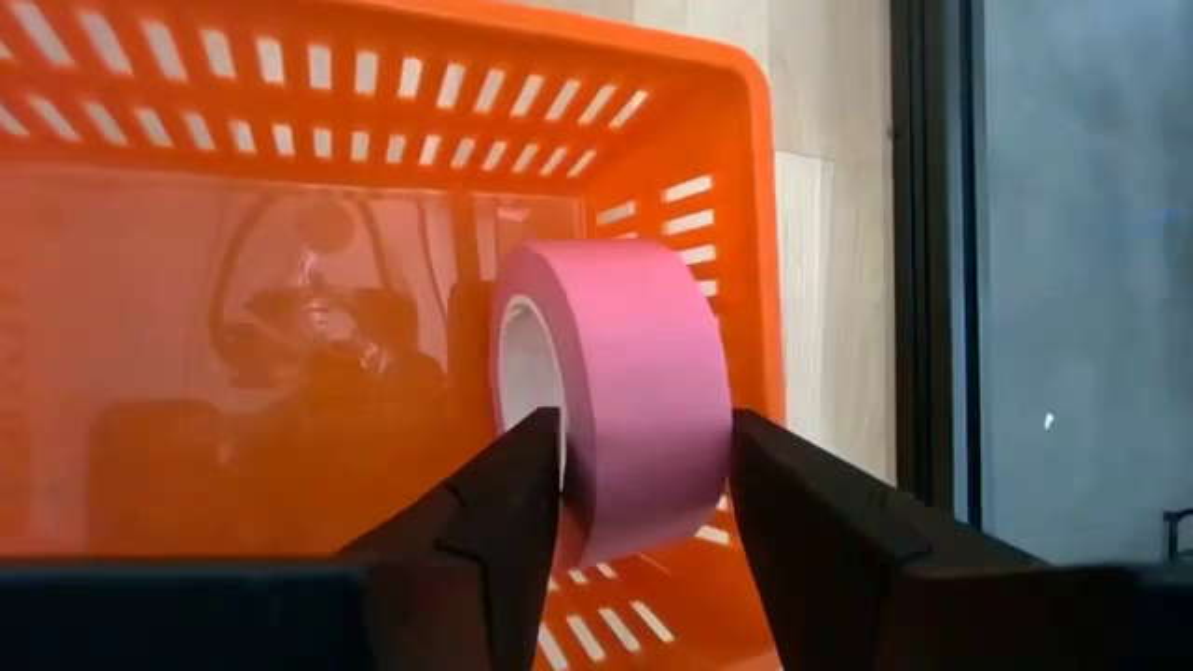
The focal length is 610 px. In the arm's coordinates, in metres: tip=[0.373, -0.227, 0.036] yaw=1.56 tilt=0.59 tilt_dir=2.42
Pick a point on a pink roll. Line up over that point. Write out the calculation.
Pink roll: at (606, 351)
Where the gripper would land: (653, 437)
Error right in the image ≈ -0.017 m
Error up in the image ≈ 0.015 m
Image right, in the arm's axes = (cos(yaw), sin(yaw)) = (cos(1.56), sin(1.56)) = (0.011, 1.000)
Image up, in the arm's axes = (-sin(yaw), cos(yaw)) = (-1.000, 0.011)
Move = error right * image right + error up * image up = -0.017 * (0.011, 1.000) + 0.015 * (-1.000, 0.011) = (-0.015, -0.017) m
Goal = tip + move = (0.373, -0.227) + (-0.015, -0.017) = (0.358, -0.244) m
Length of the move = sqrt((-0.015)^2 + (-0.017)^2) = 0.023 m
Lined up before the move (within 0.02 m)? 0.023 >= 0.02, so no
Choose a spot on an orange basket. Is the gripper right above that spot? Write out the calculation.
Orange basket: at (287, 159)
Where the gripper would land: (653, 437)
Error right in the image ≈ -0.064 m
Error up in the image ≈ 0.053 m
Image right, in the arm's axes = (cos(yaw), sin(yaw)) = (cos(1.56), sin(1.56)) = (0.011, 1.000)
Image up, in the arm's axes = (-sin(yaw), cos(yaw)) = (-1.000, 0.011)
Move = error right * image right + error up * image up = -0.064 * (0.011, 1.000) + 0.053 * (-1.000, 0.011) = (-0.054, -0.063) m
Goal = tip + move = (0.373, -0.227) + (-0.054, -0.063) = (0.319, -0.290) m
Length of the move = sqrt((-0.054)^2 + (-0.063)^2) = 0.083 m
Lined up (within 0.02 m)? 0.083 >= 0.02, so no
